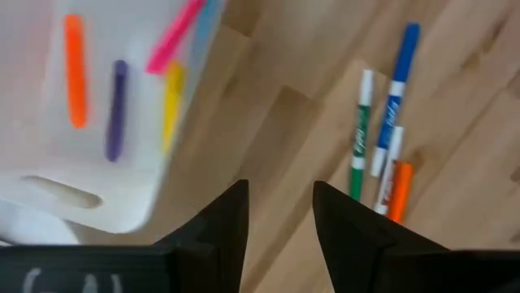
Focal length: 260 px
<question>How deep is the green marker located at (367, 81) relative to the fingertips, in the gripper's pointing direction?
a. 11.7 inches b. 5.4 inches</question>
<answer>b. 5.4 inches</answer>
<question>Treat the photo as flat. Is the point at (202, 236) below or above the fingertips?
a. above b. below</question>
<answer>b. below</answer>
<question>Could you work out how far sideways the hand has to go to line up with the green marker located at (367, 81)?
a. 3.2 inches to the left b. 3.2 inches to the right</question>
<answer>b. 3.2 inches to the right</answer>
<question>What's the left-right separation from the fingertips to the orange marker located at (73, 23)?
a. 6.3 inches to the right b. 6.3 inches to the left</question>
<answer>b. 6.3 inches to the left</answer>
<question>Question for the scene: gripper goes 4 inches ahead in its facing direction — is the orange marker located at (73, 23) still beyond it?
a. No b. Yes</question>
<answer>b. Yes</answer>
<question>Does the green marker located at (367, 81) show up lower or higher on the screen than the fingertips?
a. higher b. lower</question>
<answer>a. higher</answer>
